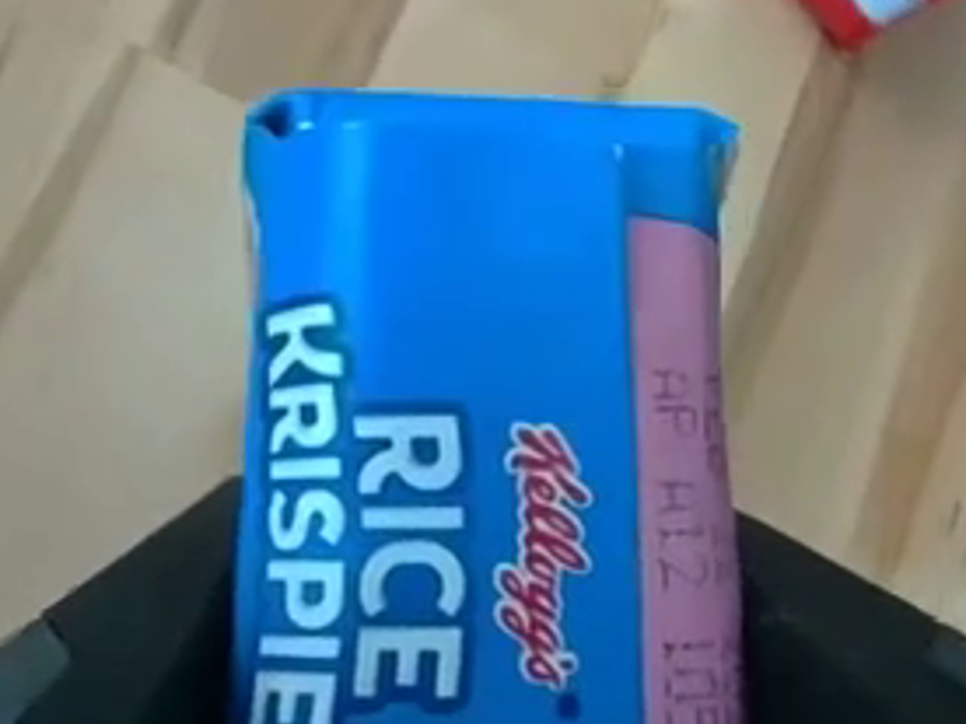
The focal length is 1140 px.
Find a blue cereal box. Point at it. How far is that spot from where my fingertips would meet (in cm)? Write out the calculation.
Where the fingertips would meet: pixel (469, 533), depth ≈ 11.0 cm
Blue cereal box: pixel (484, 599), depth ≈ 7.6 cm
Forward = object depth - fingertip depth = 7.6 - 11.0 = -3.4 cm
Right of the fingertips ≈ -0.2 cm
Down from the fingertips ≈ -0.1 cm
Total distance = √(forward² + right² + down²) = √((-3.4)² + (-0.2)² + (-0.1)²) = 3.4 cm
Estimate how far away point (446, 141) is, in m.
0.084
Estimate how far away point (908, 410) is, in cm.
24.8
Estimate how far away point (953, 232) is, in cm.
26.1
